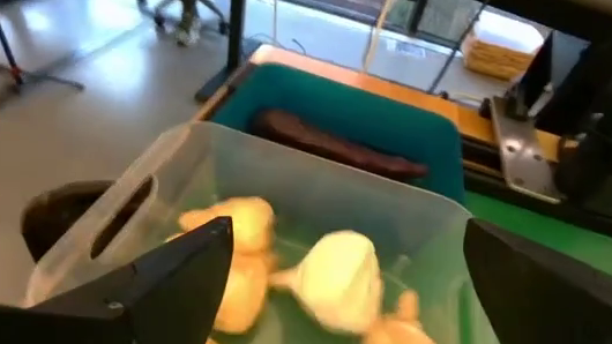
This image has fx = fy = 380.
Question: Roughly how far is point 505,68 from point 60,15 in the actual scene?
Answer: It comes to 277.3 centimeters.

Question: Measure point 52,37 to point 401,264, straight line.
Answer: Close to 249.8 centimeters.

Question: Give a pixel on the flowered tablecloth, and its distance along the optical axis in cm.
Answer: I can't see the flowered tablecloth here.

